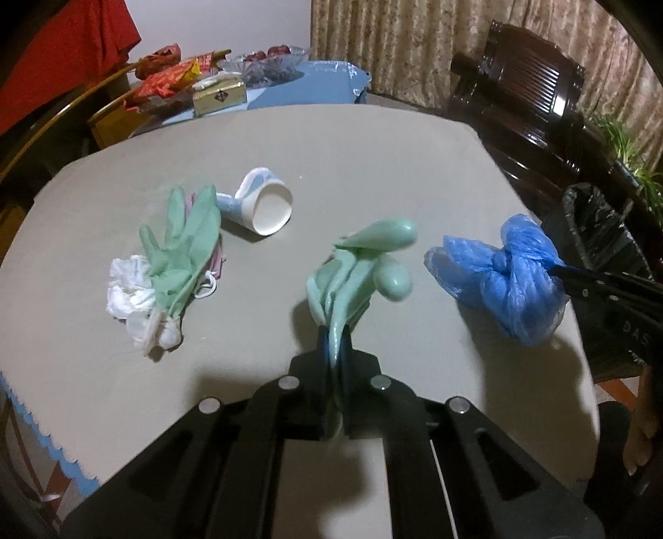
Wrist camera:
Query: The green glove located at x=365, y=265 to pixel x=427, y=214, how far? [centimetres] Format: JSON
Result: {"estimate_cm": 16.5}
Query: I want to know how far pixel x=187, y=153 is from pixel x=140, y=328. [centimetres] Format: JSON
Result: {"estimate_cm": 31.4}
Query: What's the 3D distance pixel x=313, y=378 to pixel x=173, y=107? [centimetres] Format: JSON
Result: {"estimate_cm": 66.4}
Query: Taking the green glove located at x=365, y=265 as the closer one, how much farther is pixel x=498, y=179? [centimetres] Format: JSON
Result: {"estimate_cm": 18.2}
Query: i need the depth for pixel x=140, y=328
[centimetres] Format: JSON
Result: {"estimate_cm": 14.3}
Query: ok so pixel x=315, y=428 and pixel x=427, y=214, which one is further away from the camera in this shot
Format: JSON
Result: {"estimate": "pixel x=427, y=214"}
